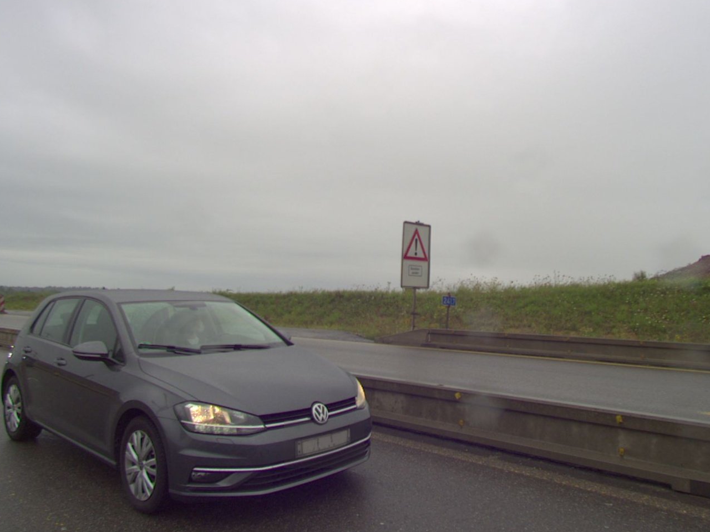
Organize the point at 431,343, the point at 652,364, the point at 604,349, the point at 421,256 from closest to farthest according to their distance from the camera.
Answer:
the point at 652,364, the point at 604,349, the point at 431,343, the point at 421,256

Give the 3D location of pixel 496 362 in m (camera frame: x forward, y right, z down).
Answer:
(11.23, 2.91, 1.93)

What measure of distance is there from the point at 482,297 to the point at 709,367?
14.6m

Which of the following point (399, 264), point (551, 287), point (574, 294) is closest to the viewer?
point (399, 264)

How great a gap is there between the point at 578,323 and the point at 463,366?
32.4 feet

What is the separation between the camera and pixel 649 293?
1916 centimetres

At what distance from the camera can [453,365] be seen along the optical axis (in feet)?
36.2

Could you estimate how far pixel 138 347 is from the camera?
19.4ft

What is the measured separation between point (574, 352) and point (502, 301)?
454 inches

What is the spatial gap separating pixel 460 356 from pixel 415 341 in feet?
6.95

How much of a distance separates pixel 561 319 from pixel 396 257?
7047mm

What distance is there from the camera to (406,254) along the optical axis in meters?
17.0

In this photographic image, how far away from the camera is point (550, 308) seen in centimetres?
2075

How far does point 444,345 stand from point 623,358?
4.45 metres

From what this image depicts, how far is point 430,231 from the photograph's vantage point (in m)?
17.5

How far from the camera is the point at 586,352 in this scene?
11.6m

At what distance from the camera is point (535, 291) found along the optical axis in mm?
23469

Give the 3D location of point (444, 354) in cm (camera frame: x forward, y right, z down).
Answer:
(1385, 226, 218)

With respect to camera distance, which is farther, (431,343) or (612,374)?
(431,343)

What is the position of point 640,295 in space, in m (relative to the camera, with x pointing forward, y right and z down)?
(19.24, 10.14, 1.00)

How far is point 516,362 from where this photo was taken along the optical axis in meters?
11.5

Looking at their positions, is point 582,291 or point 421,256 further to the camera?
point 582,291

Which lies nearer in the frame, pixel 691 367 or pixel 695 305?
pixel 691 367
